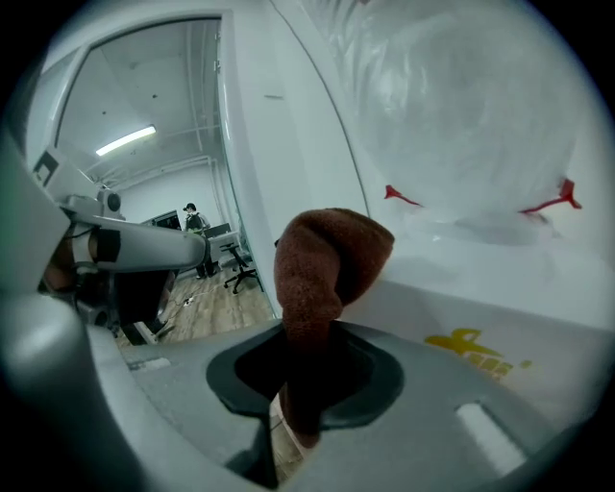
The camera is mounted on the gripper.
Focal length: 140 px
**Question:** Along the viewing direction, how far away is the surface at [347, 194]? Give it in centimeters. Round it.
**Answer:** Close to 43 cm.

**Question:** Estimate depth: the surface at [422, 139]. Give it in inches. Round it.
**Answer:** Looks like 8 in.

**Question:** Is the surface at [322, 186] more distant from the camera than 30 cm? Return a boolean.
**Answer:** True

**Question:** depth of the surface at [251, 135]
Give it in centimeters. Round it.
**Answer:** 44 cm or so.

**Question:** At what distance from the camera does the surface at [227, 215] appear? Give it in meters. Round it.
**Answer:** The camera is 3.68 m from the surface at [227, 215].

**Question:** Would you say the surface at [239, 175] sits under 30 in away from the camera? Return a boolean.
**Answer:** True

